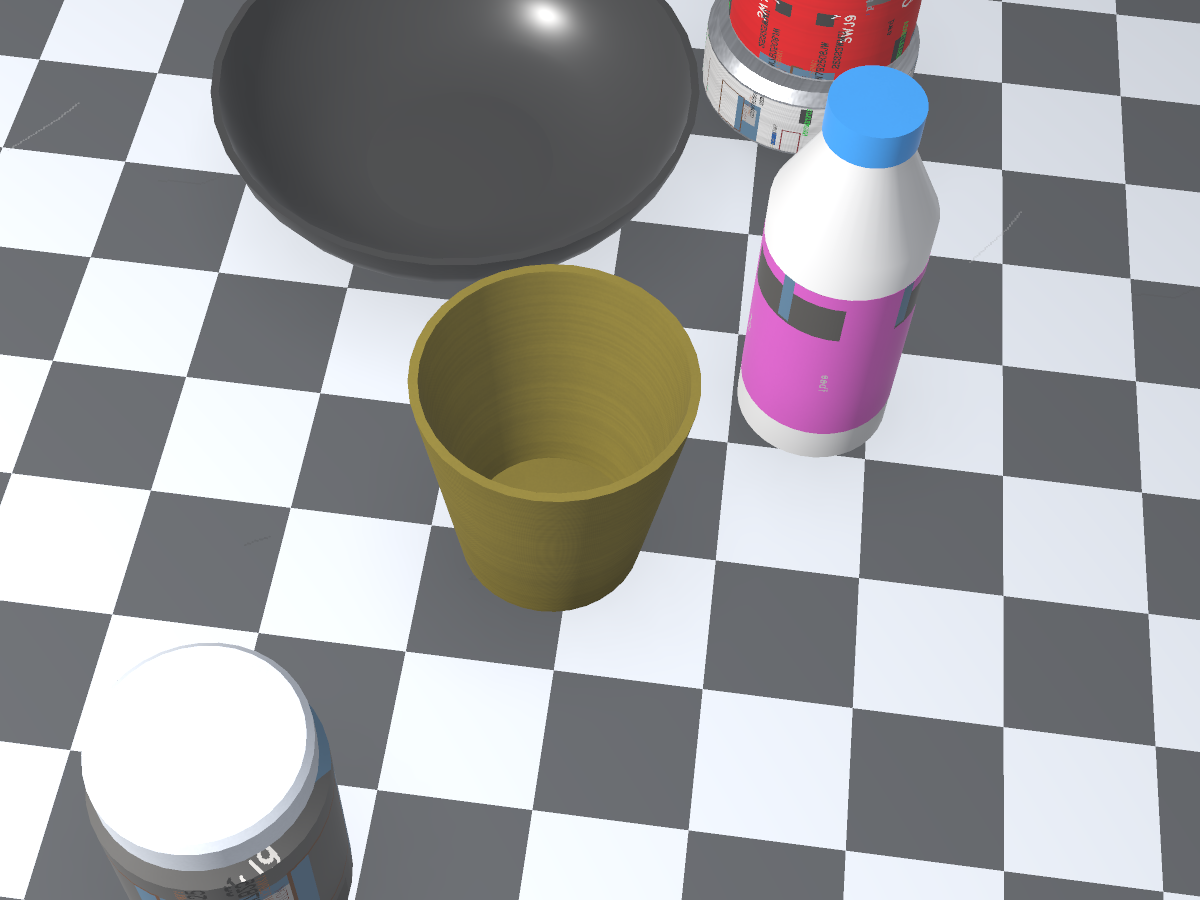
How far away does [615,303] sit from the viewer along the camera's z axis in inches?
22.76

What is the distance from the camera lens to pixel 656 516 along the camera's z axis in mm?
632

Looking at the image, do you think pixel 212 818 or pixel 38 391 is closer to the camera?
pixel 212 818

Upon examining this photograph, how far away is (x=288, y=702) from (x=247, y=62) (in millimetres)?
314

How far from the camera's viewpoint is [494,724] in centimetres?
58.5

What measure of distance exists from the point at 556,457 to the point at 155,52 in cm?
26.1

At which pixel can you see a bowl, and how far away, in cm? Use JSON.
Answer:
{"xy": [454, 125], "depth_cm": 72.6}

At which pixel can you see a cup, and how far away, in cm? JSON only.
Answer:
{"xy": [553, 423], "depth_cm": 62.6}

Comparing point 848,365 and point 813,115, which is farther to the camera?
point 813,115

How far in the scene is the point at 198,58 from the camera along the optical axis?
0.747 m

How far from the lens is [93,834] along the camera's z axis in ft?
1.837

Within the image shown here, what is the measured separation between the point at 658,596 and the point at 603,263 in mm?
147

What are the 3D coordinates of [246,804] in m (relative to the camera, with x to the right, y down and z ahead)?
(-0.090, 0.090, 0.461)

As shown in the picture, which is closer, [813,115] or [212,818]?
[212,818]

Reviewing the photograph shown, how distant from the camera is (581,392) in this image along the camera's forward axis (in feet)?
2.011

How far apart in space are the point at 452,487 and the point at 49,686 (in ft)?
0.505

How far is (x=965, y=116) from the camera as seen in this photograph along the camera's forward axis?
744 millimetres

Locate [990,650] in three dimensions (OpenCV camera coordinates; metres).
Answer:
(0.131, 0.067, 0.607)

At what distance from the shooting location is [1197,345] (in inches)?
26.86
